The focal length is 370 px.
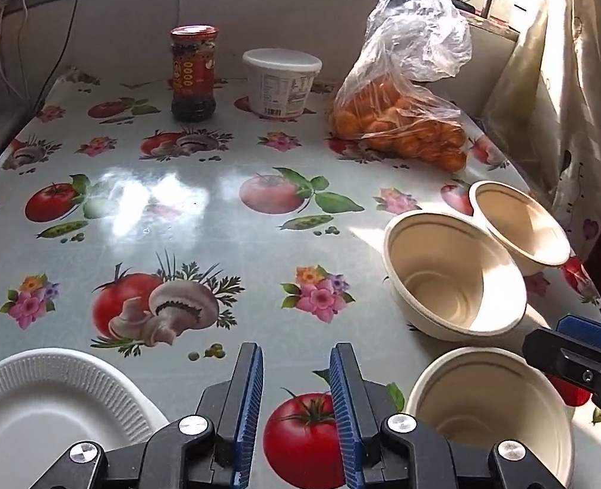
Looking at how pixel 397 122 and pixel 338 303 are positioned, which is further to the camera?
pixel 397 122

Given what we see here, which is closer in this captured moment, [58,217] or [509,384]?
[509,384]

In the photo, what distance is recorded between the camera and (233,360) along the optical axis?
0.794 ft

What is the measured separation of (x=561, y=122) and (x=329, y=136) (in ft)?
1.539

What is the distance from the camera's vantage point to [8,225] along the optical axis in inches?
11.79

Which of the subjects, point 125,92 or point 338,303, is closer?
point 338,303

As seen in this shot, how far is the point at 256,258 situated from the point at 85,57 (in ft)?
1.801

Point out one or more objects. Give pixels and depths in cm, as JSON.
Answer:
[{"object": "worktop", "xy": [189, 219], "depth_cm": 34.0}, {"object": "pale wall", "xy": [271, 12], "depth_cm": 55.4}]

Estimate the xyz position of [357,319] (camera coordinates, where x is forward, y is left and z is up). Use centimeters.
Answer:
(28.3, -4.6, -5.9)

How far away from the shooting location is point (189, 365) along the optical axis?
0.234 m

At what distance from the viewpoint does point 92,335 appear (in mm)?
236

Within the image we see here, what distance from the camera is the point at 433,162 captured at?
49.5 cm

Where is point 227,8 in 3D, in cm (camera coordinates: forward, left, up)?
(53.2, 12.5, 41.4)

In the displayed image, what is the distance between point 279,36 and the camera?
587 millimetres

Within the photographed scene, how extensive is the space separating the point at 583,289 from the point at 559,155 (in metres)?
0.358

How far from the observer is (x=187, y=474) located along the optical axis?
0.064 meters

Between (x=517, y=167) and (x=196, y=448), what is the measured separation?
0.838 meters

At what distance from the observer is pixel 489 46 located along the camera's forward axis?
64.0 cm
